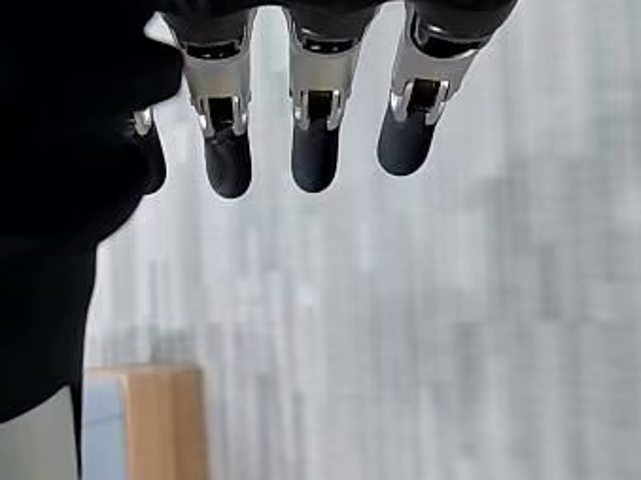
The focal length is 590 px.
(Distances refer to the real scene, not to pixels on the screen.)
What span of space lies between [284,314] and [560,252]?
1.232ft

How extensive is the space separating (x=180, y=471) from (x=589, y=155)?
2.405ft

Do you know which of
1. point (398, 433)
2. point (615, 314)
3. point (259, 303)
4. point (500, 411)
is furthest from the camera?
point (259, 303)

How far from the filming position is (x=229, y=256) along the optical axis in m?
0.878

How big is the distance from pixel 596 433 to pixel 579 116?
0.935 feet

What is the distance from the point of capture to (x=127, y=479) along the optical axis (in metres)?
0.873

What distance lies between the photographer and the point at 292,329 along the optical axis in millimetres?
802

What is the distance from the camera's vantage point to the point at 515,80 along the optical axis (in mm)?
588

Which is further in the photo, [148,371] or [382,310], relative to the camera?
[148,371]

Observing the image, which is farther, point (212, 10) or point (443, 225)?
point (443, 225)

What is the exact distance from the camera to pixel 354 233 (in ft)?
2.365

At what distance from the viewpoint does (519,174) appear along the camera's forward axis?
23.12 inches

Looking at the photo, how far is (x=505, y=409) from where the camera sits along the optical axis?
23.68 inches

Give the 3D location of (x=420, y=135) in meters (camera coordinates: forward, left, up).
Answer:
(0.173, -0.028, 0.029)

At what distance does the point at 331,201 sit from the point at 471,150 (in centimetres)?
19.0

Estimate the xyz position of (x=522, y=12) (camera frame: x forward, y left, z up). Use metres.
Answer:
(0.583, -0.185, 0.209)

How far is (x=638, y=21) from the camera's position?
20.63 inches

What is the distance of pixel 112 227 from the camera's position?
0.067 meters

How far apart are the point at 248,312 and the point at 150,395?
0.212 m

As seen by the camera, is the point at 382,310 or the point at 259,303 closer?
the point at 382,310

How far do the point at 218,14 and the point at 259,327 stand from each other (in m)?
0.780

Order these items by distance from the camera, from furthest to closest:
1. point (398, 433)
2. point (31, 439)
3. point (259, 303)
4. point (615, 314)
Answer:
point (259, 303)
point (398, 433)
point (615, 314)
point (31, 439)

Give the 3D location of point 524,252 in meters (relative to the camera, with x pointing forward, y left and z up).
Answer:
(0.584, -0.194, -0.013)
